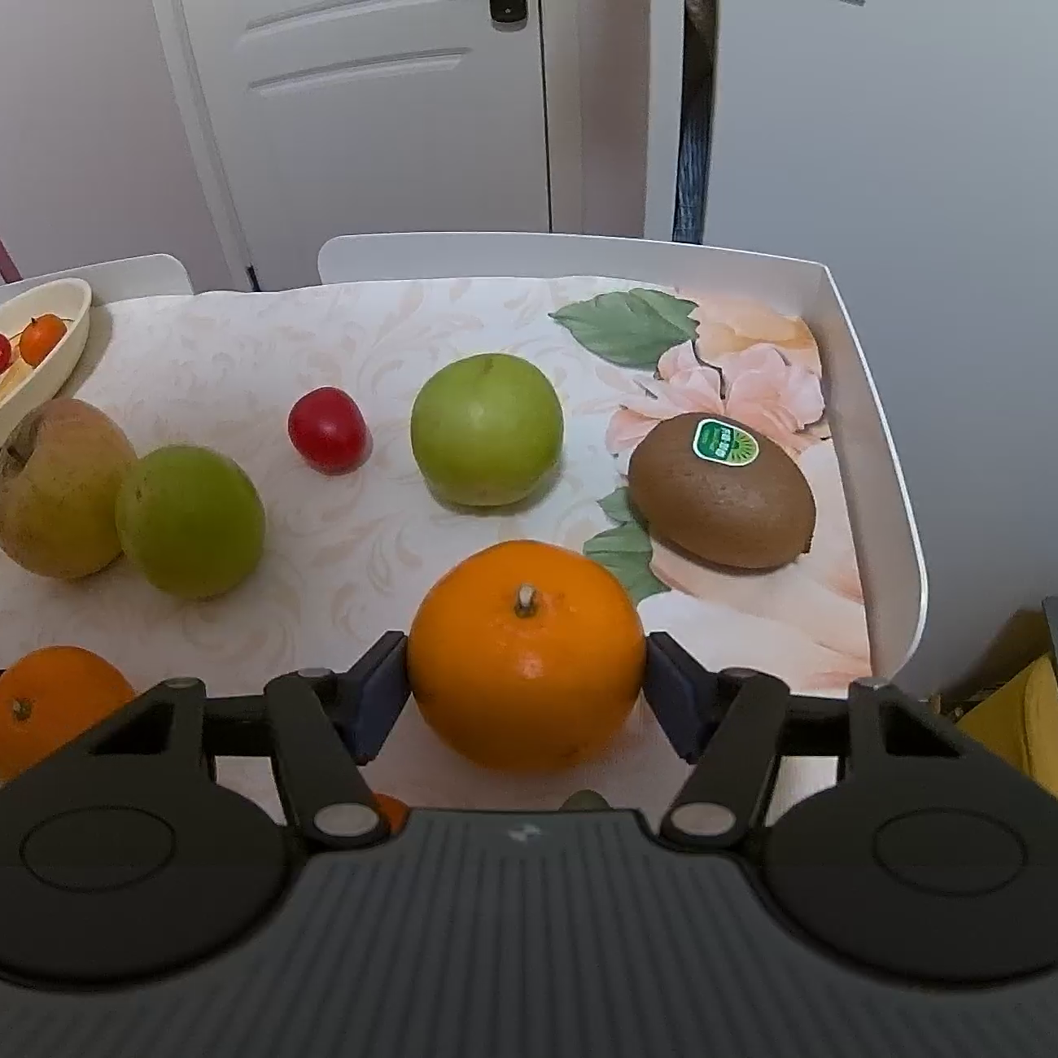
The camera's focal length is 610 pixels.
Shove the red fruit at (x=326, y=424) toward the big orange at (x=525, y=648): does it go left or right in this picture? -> right
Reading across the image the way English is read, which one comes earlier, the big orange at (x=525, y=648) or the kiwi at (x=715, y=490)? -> the big orange
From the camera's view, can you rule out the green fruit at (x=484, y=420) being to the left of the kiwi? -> no
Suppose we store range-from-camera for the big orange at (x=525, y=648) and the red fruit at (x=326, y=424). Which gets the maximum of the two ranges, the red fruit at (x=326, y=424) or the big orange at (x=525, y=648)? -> the red fruit
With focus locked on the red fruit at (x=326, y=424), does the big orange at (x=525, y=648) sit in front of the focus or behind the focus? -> in front of the focus
